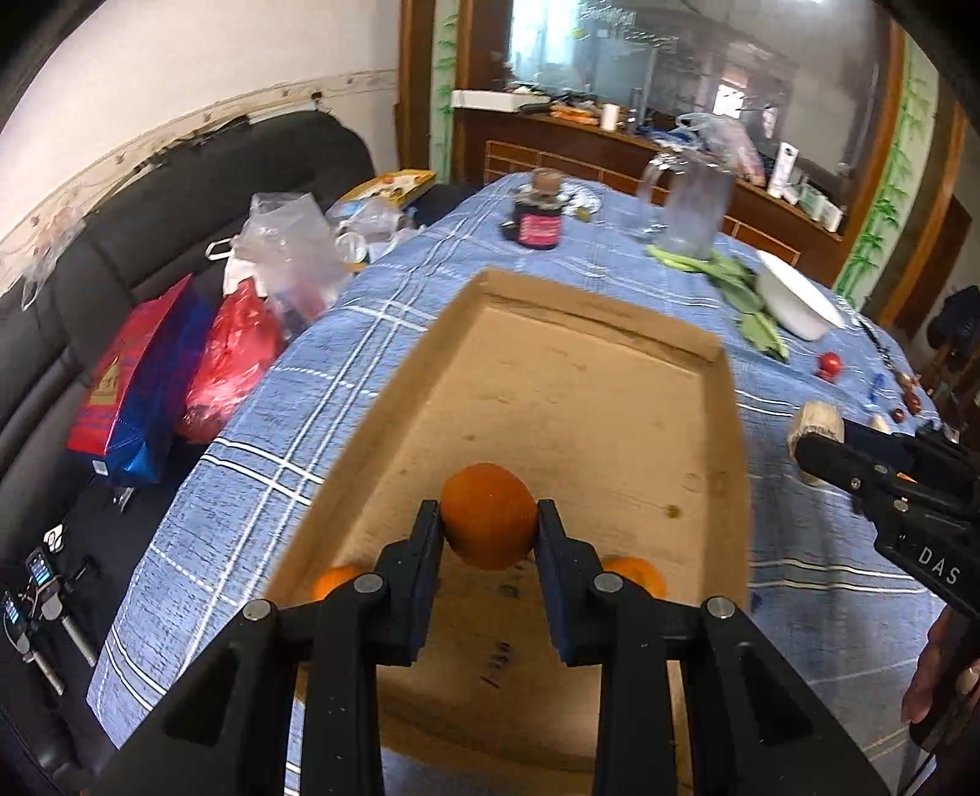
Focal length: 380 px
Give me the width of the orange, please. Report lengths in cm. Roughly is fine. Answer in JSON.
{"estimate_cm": 3}
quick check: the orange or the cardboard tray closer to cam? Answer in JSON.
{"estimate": "orange"}
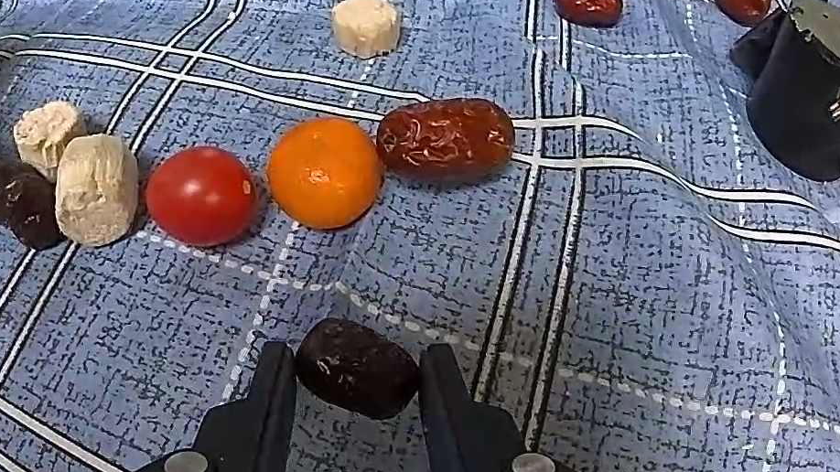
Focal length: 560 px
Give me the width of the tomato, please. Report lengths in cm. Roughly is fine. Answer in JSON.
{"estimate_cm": 3}
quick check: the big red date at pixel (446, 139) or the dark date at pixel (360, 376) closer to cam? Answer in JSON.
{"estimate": "dark date"}
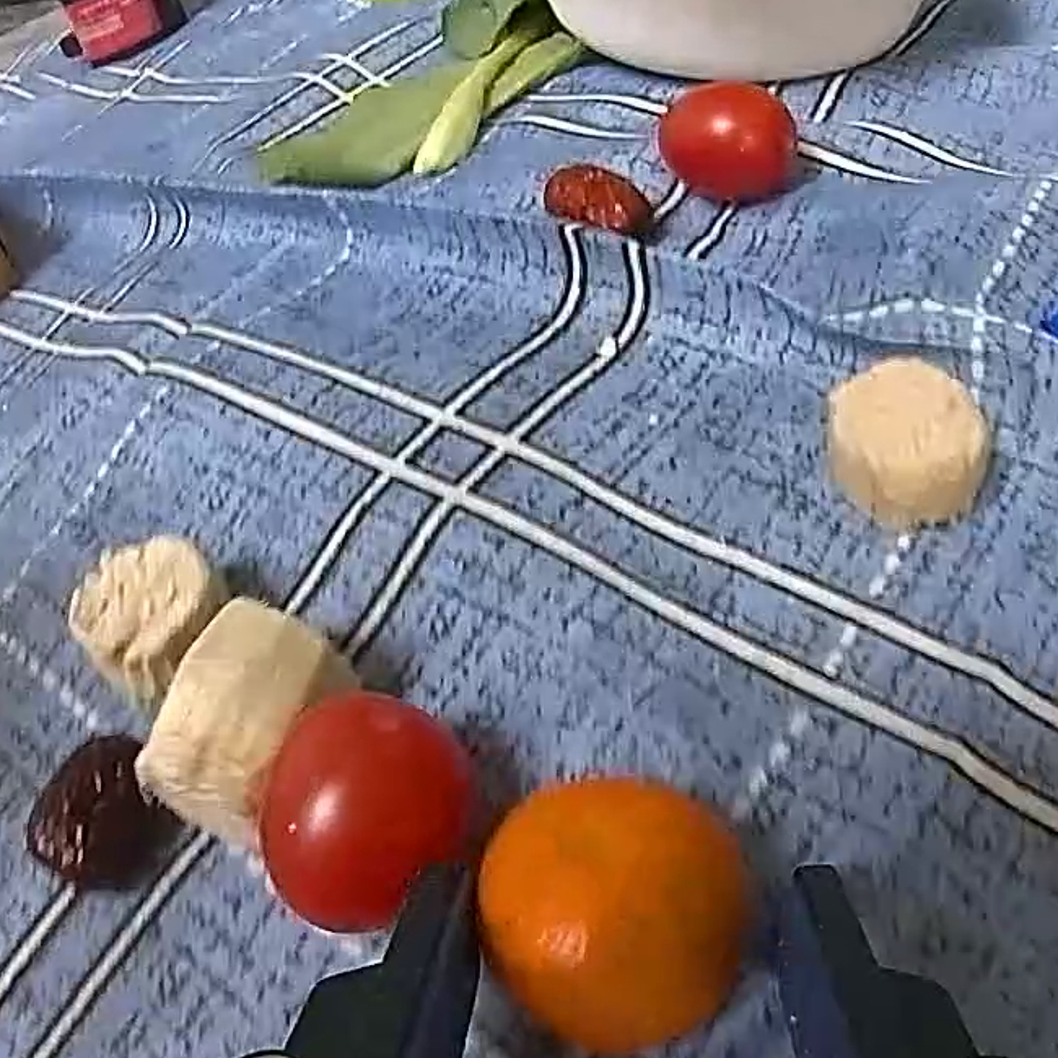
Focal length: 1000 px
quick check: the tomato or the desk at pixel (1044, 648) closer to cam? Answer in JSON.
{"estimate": "tomato"}
